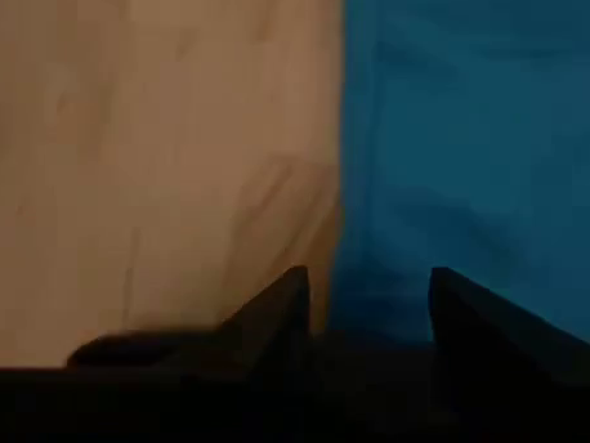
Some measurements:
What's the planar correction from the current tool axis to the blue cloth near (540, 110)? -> 0.052 m right, 0.041 m up
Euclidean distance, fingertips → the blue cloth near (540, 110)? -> approximately 0.072 m
